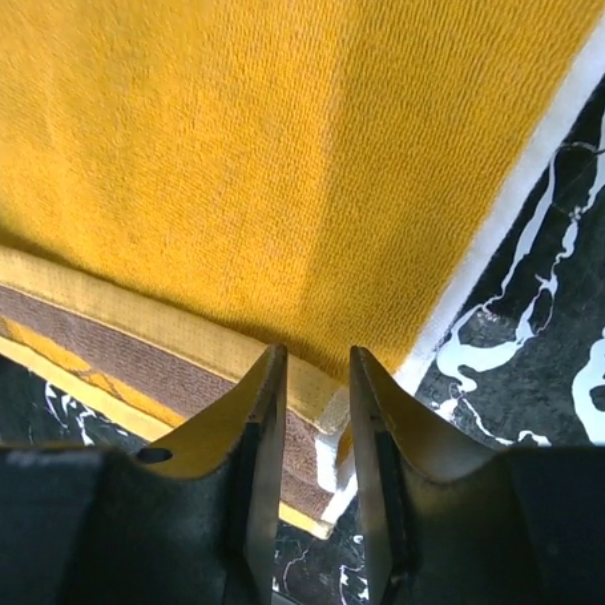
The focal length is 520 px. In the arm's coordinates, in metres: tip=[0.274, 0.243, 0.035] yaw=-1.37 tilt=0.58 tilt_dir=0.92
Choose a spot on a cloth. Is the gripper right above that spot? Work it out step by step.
Cloth: at (165, 172)
Going straight down, the gripper lands at: (338, 332)
Error right in the picture ≈ -0.056 m
Error up in the picture ≈ 0.046 m
Picture right, in the arm's axes = (cos(yaw), sin(yaw)) = (cos(-1.37), sin(-1.37)) = (0.199, -0.980)
Picture up, in the arm's axes = (-sin(yaw), cos(yaw)) = (0.980, 0.199)
Move = error right · picture right + error up · picture up = -0.056 · (0.199, -0.980) + 0.046 · (0.980, 0.199) = (0.034, 0.064) m
Target = tip + move = (0.274, 0.243) + (0.034, 0.064) = (0.308, 0.307) m
Length of the move = √(0.034² + 0.064²) = 0.072 m
Lined up (within 0.02 m)? 0.072 ≥ 0.02, so no
